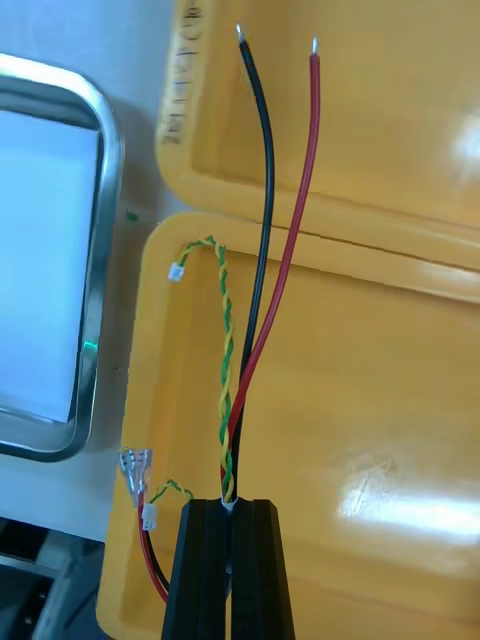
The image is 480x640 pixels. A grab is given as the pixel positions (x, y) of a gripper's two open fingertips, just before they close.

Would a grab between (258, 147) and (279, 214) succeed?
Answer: No

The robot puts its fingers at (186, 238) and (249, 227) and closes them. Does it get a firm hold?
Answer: No

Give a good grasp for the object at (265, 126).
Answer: [[240, 147], [296, 138]]

